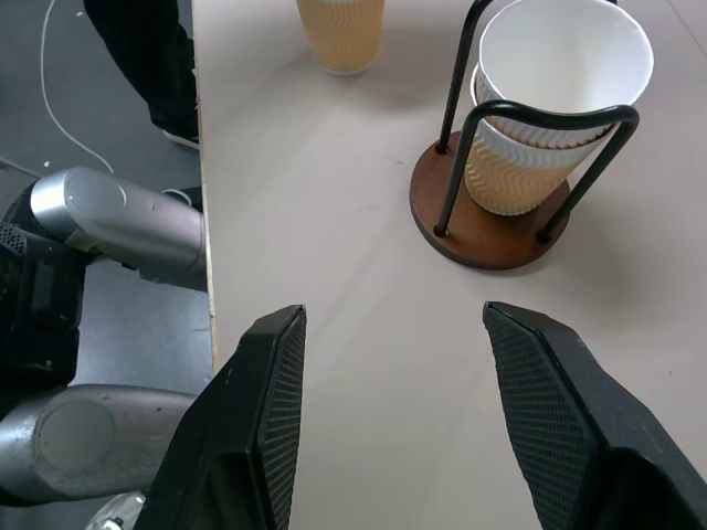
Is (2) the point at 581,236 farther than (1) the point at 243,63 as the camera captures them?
No

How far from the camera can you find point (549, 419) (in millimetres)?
71

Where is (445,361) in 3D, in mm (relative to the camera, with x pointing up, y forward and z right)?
(-58, 261, 59)

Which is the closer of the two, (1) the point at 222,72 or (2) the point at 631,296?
(2) the point at 631,296

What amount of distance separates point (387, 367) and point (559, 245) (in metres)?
0.140

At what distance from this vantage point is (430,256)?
285 mm

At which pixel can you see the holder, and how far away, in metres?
[485,221], 0.280 metres

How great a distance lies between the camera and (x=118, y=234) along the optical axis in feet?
1.339

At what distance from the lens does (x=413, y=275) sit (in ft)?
0.923

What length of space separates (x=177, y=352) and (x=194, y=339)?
0.049m

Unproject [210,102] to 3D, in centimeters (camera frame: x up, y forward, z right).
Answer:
(12.7, 33.5, -10.7)

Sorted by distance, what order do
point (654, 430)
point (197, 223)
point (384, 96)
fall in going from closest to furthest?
1. point (654, 430)
2. point (384, 96)
3. point (197, 223)

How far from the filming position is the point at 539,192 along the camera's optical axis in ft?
0.793

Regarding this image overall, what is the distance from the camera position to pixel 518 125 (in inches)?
7.55

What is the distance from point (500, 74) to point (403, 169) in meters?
0.104

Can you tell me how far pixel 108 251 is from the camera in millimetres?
413

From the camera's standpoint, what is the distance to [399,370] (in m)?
0.259

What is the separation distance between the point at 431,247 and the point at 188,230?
0.288 m
